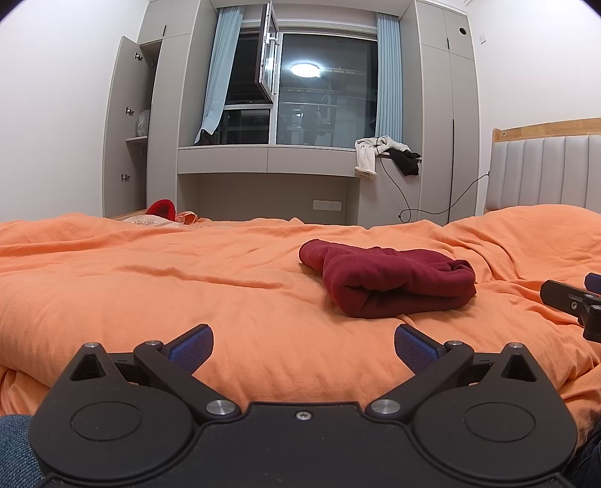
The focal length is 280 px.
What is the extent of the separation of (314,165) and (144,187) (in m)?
1.609

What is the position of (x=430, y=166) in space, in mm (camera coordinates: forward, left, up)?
(1980, -966, 709)

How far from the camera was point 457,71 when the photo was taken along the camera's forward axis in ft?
5.731

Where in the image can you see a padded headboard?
(544, 169)

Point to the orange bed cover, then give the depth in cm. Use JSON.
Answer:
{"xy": [187, 285], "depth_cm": 36.3}

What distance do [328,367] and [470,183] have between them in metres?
2.324

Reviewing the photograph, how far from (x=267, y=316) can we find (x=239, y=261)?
26.7 centimetres

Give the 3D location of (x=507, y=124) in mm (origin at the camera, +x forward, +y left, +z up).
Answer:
(1483, -1456, 959)

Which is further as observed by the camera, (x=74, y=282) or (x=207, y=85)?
(x=207, y=85)

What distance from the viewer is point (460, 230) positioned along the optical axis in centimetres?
80.4

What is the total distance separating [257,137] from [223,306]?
8.695 ft

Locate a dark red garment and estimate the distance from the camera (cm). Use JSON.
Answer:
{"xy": [390, 280], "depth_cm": 31.7}

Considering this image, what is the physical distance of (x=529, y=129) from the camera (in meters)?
1.106

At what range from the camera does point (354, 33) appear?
2230 mm

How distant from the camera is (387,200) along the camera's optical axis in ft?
6.717

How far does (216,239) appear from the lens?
666mm

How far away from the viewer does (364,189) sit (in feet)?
6.676

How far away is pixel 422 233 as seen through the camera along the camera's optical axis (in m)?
0.814

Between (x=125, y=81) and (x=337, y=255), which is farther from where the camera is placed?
(x=125, y=81)

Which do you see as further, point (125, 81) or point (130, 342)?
point (125, 81)
